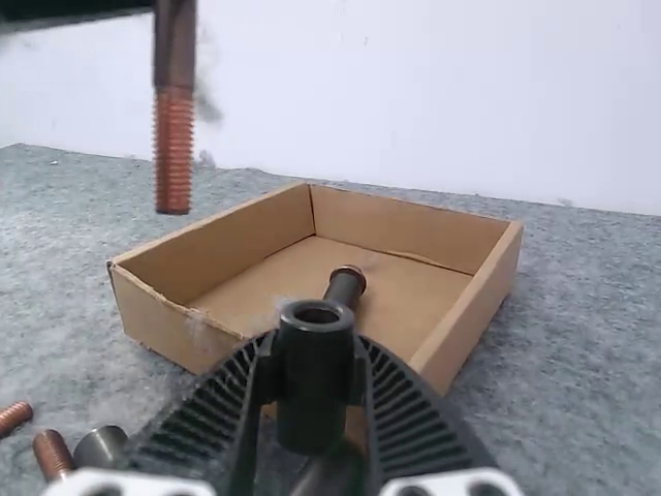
- camera-to-spot at pixel (122,236) distance: 34.4 centimeters.
- camera-to-black sleeve at (312,381) distance: 10.9 centimeters.
- camera-to-spot at pixel (373,275) distance: 28.0 centimeters.
- camera-to-spot at pixel (473,142) distance: 37.5 centimeters.
- camera-to-spot at pixel (411,385) distance: 9.8 centimeters.
- camera-to-spot at pixel (140,307) distance: 20.6 centimeters.
